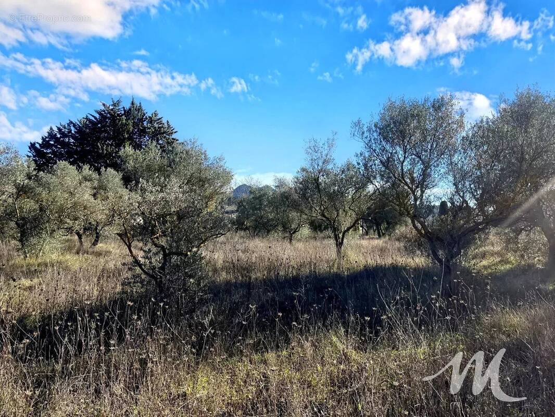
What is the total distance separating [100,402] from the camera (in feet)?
9.31

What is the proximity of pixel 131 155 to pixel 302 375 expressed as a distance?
23354mm

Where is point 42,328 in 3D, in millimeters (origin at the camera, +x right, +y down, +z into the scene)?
(-4145, 2107, 4844)

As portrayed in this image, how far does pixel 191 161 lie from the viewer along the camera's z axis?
18.9 m

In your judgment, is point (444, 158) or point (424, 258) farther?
point (424, 258)

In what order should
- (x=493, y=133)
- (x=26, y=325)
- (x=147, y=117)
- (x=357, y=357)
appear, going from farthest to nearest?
(x=147, y=117), (x=493, y=133), (x=26, y=325), (x=357, y=357)

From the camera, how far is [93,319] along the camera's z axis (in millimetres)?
4664

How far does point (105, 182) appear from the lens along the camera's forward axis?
18.9 meters

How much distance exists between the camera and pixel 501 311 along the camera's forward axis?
479cm

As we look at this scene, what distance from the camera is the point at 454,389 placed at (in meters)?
2.86

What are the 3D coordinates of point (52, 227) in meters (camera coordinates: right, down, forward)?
(-10.08, 0.83, 12.33)

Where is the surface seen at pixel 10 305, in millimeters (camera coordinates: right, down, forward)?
(-5070, 1835, 5219)

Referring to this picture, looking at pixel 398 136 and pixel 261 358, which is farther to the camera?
pixel 398 136

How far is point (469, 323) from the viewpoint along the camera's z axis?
4586 mm

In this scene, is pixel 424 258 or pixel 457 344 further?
pixel 424 258

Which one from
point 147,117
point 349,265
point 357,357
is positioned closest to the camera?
point 357,357

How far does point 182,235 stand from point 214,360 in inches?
109

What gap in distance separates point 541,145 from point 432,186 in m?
2.84

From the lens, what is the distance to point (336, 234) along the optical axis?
1367cm

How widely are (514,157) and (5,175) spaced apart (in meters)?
17.9

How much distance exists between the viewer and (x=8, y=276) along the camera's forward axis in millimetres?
8516

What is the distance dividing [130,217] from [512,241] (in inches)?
506

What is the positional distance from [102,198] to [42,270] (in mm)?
7137
